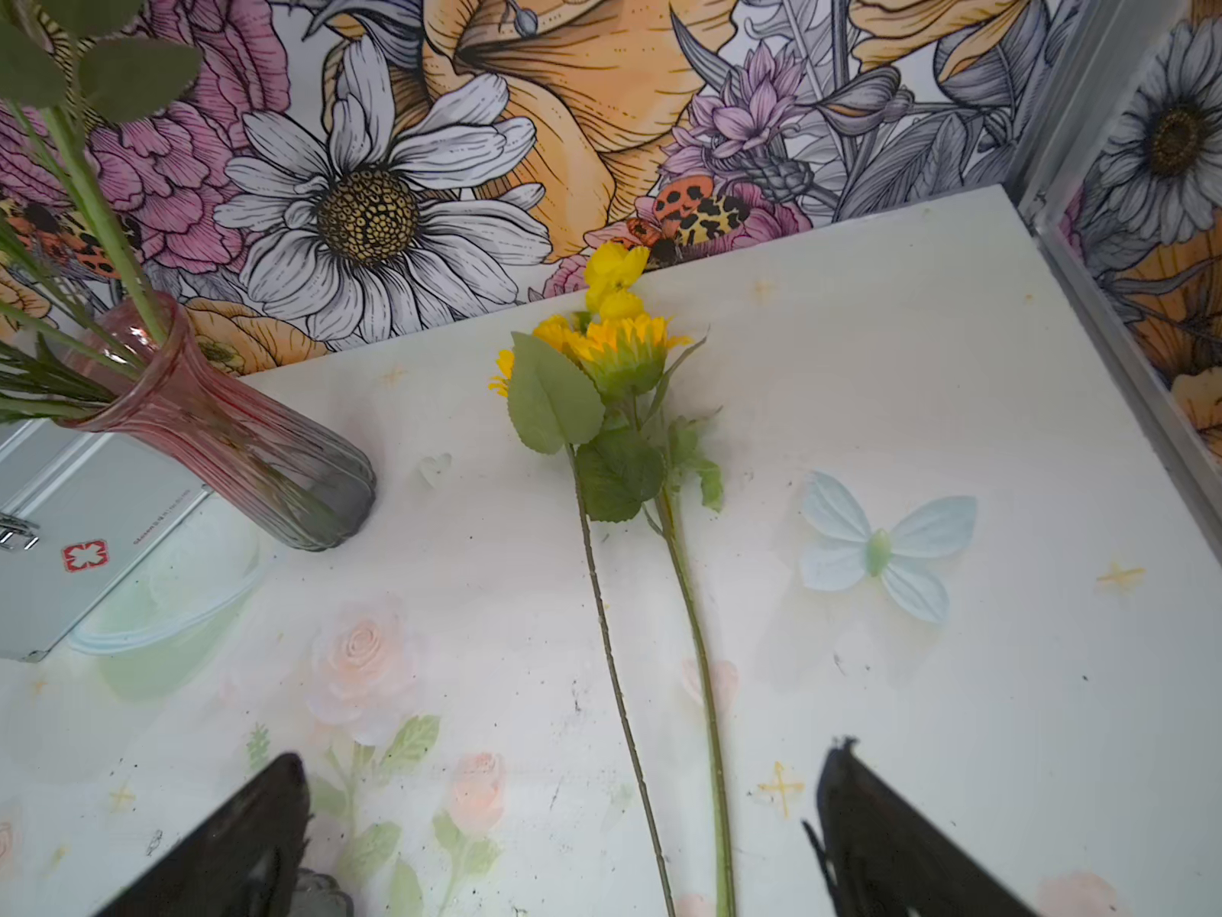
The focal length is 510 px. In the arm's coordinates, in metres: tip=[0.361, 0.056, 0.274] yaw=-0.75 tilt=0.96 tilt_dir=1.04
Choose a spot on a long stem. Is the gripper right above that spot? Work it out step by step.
Long stem: at (647, 804)
Spot straight below the gripper: (688, 763)
Offset right in the image ≈ -0.026 m
Offset up in the image ≈ -0.021 m
Image right, in the arm's axes = (cos(yaw), sin(yaw)) = (cos(-0.75), sin(-0.75)) = (0.732, -0.682)
Image up, in the arm's axes = (-sin(yaw), cos(yaw)) = (0.682, 0.732)
Move = offset right × image right + offset up × image up = -0.026 × (0.732, -0.682) + (-0.021) × (0.682, 0.732) = (-0.033, 0.002) m
Target = tip + move = (0.361, 0.056) + (-0.033, 0.002) = (0.328, 0.058) m
Length of the move = √((-0.033)² + 0.002²) = 0.033 m
Lined up (within 0.02 m)? 0.033 ≥ 0.02, so no
